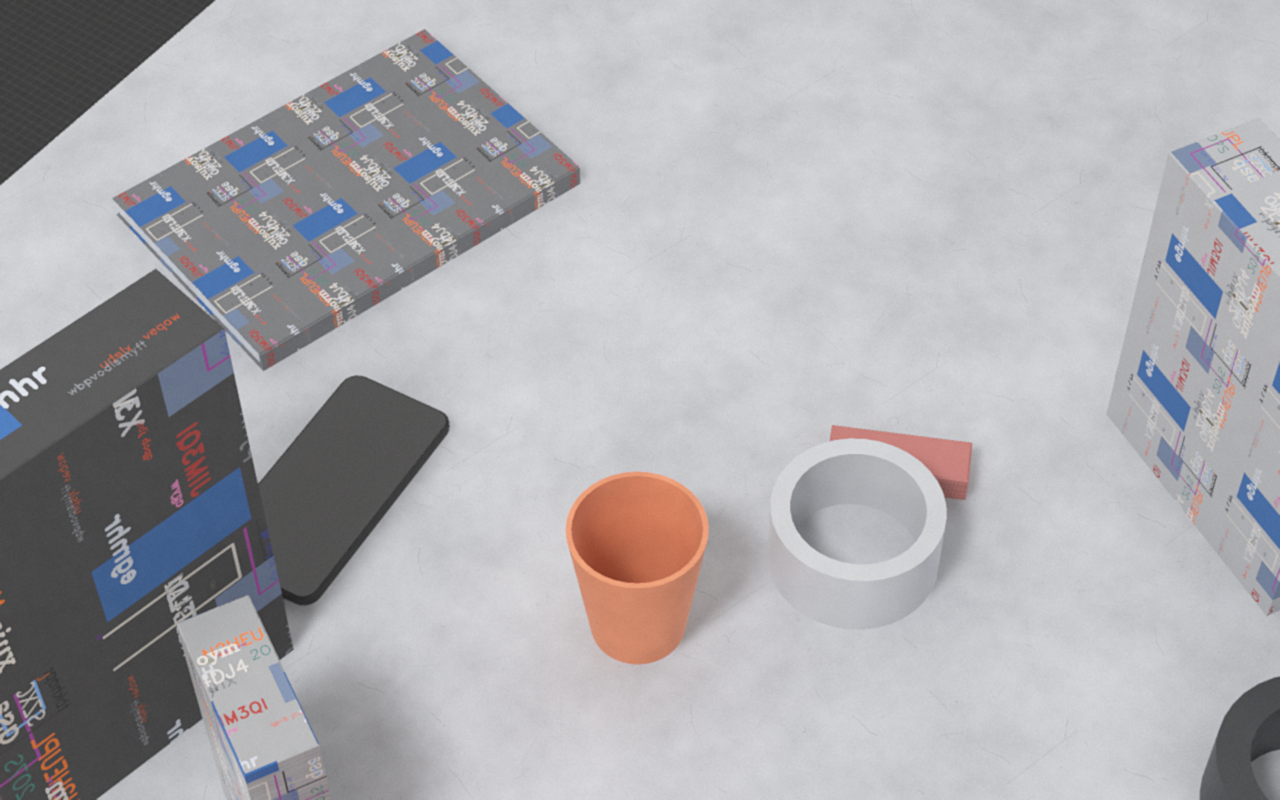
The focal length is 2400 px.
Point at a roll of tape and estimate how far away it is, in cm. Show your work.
Position in the image: (865, 485)
Edge pixels: (839, 627), (869, 440)
Size in pixels = sqrt((869 - 839)^2 + (627 - 440)^2) = 189 px
True size ≈ 10.8 cm
Depth = focal length * true size / size in pixels = 2400 * 10.8 / 189 = 137.1 cm
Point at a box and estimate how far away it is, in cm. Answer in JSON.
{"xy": [250, 708], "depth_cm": 111.9}
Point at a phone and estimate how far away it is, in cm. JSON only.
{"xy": [343, 480], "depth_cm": 139.5}
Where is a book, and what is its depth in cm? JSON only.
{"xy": [345, 196], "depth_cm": 152.6}
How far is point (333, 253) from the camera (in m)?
1.496
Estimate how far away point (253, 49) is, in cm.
163.4
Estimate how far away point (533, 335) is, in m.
1.474
